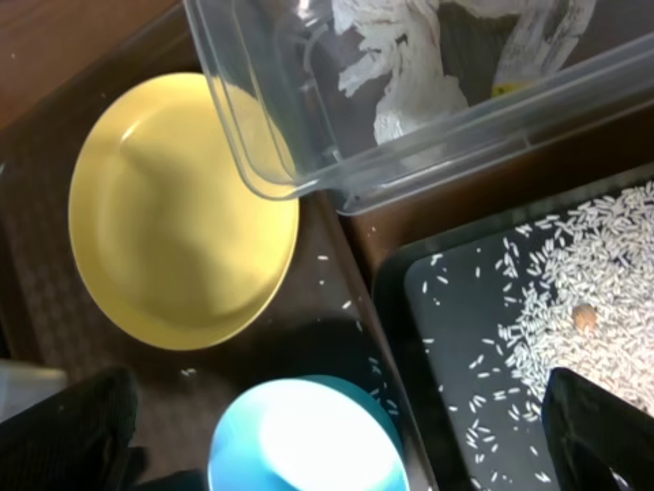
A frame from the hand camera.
Depth of the light-blue bowl seen at column 305, row 435 from the viewer?
Options: 3.2 centimetres | 6.7 centimetres | 13.8 centimetres | 28.6 centimetres
-> 28.6 centimetres
In the tool frame, what's the up-or-down component of the offset to the light-blue bowl seen at column 305, row 435 from the tool axis?
Options: 16.1 centimetres up | 16.1 centimetres down
-> 16.1 centimetres down
is the light-blue bowl seen at column 305, row 435 left of the jaws
Options: No | Yes
-> Yes
